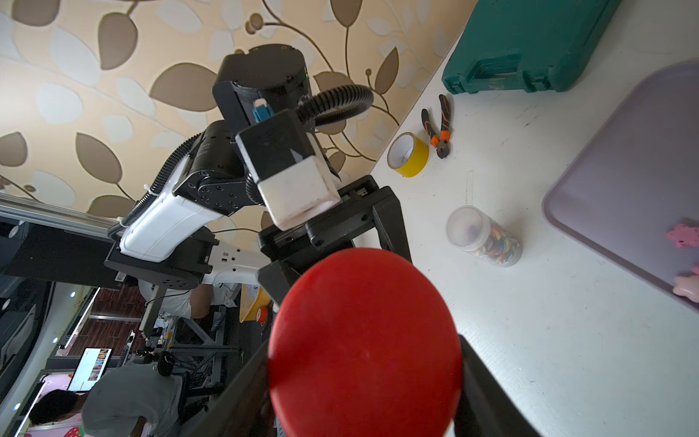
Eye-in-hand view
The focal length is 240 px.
Point 197,105 lies at roughly 582 mm from the camera.
Point 167,82 is at a depth of 543 mm.
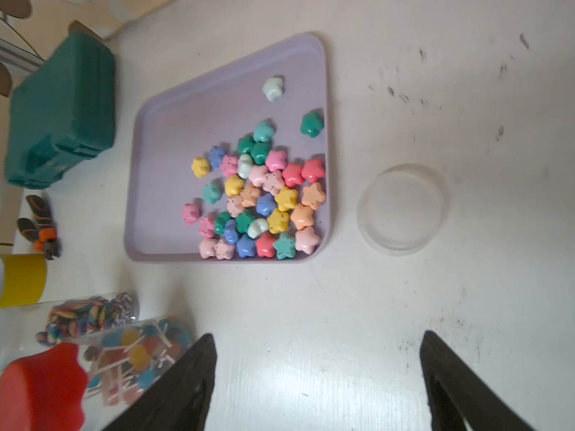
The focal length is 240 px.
Point 60,130 lies at roughly 413 mm from the camera.
Point 43,252 is at a depth of 486 mm.
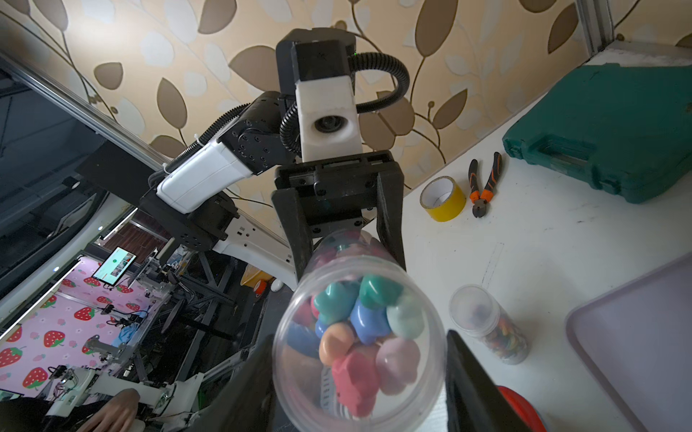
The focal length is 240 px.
Point 436,213 lies at roughly 546 mm from the camera.
Point 239,382 is at a depth of 70 mm.
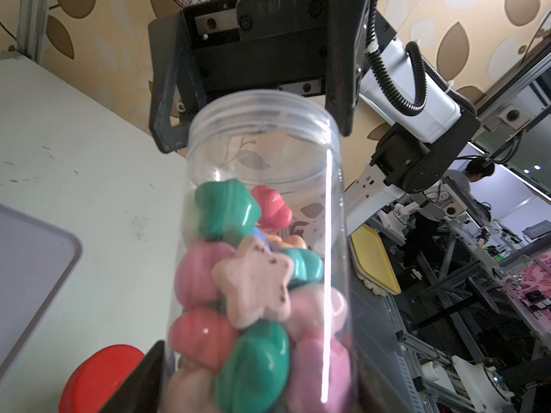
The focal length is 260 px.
Point 168,345 lies at roughly 79 mm from the camera.
Point 36,278 is at a depth of 315 mm.
